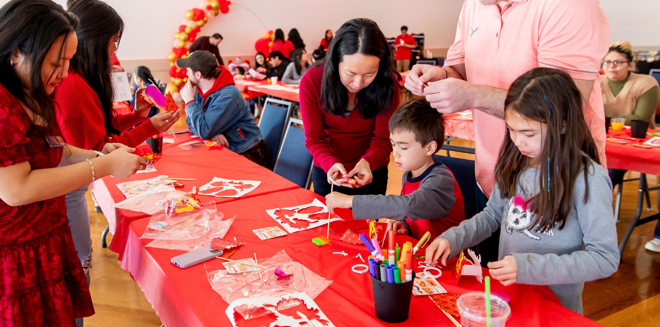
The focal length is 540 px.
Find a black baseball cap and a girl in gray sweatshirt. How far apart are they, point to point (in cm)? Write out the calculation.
Black baseball cap: at (198, 61), depth ≈ 303.3 cm
Girl in gray sweatshirt: at (545, 196), depth ≈ 139.3 cm
Gap in the image plane ≈ 145.0 cm
Depth gap = 303.3 − 139.3 = 164.0 cm
Total distance = √(gap in the image plane² + depth gap²) = √(145.0² + 164.0²) = 218.9 cm
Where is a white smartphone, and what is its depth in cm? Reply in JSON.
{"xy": [195, 256], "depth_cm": 151.0}
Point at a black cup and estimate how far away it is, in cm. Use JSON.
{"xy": [392, 300], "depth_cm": 120.3}
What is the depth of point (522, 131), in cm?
138.2
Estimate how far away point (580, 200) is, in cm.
136.8
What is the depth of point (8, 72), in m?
1.291
